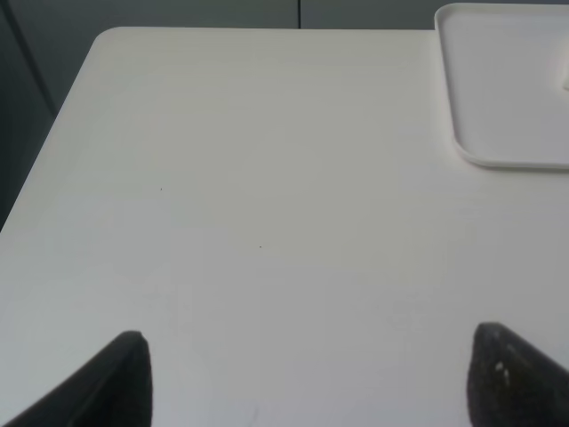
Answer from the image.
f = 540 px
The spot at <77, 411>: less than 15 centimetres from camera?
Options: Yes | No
Yes
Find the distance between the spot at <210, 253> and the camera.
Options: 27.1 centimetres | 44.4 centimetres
44.4 centimetres
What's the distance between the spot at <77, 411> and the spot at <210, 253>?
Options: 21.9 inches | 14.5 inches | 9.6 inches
14.5 inches
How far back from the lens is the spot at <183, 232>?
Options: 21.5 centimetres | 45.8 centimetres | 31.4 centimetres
45.8 centimetres
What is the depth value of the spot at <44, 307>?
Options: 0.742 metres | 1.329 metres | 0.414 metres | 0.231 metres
0.414 metres
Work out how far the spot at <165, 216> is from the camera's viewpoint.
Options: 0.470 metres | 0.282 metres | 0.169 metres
0.470 metres
